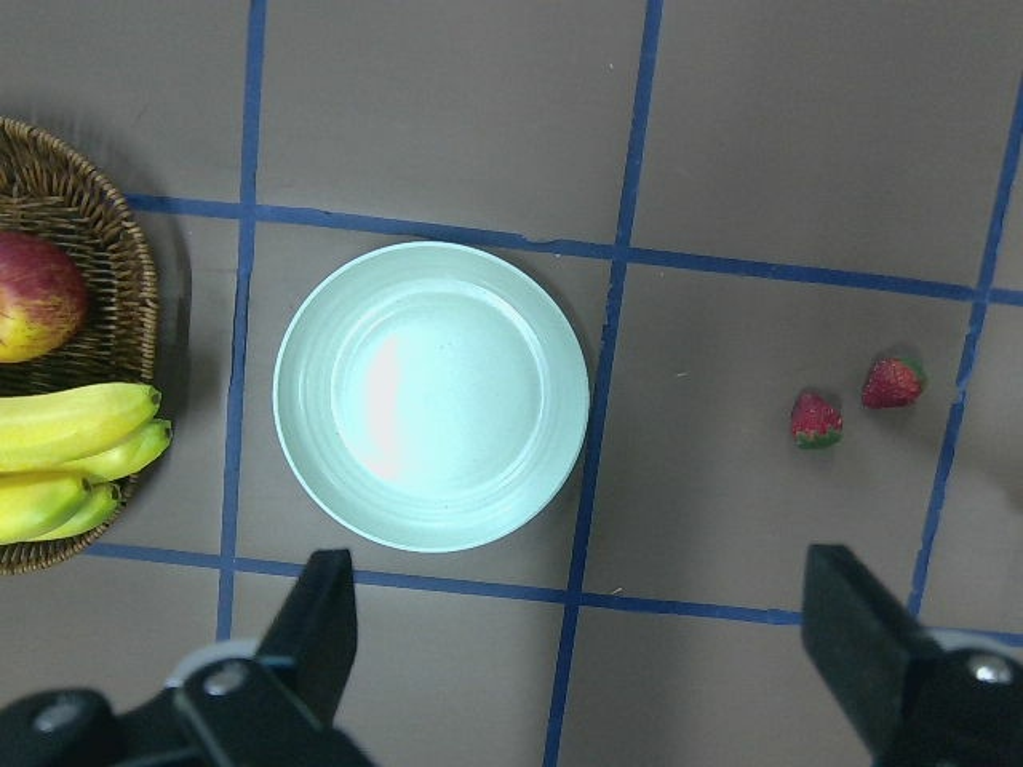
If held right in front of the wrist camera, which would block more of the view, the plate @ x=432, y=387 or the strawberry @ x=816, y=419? the plate
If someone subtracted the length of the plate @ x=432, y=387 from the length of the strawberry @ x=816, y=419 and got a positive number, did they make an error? yes
